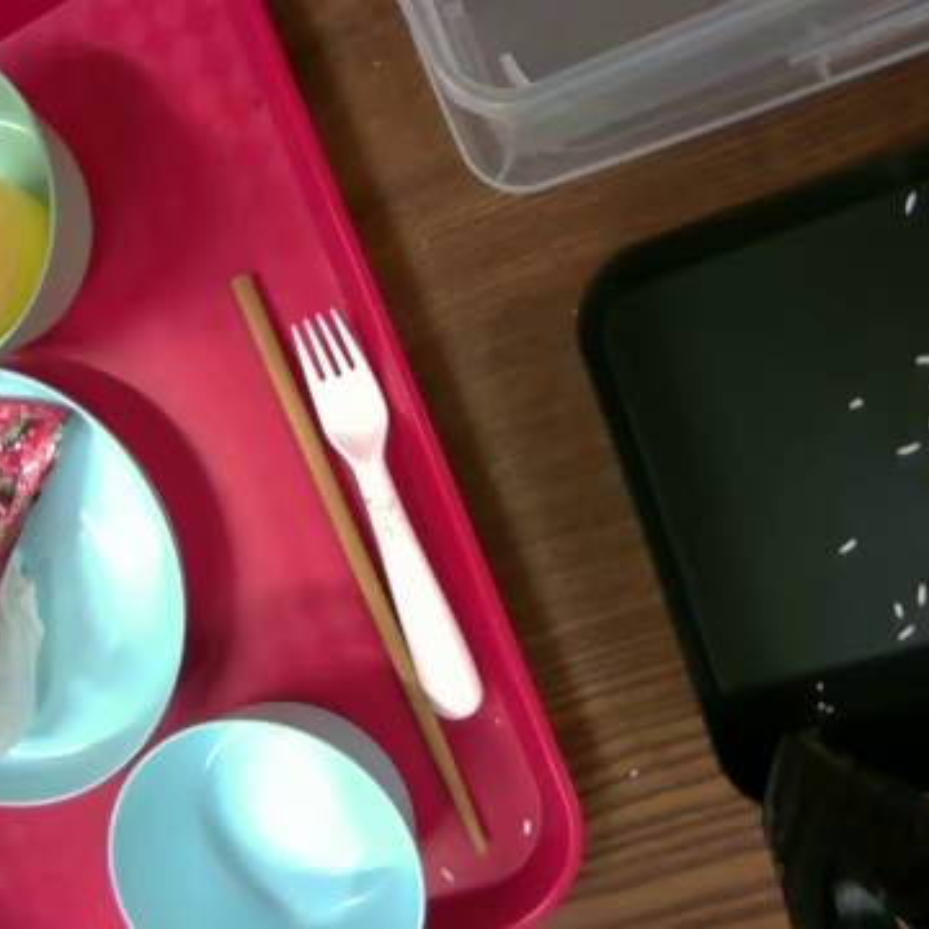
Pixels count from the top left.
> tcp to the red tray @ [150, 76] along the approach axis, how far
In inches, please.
10.9 inches
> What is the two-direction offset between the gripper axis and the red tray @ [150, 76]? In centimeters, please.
left by 8.3 centimeters; up by 7.3 centimeters
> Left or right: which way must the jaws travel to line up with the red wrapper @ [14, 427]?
left
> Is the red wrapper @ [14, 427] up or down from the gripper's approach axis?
down
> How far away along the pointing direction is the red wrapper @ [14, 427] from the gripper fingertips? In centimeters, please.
23.8 centimeters
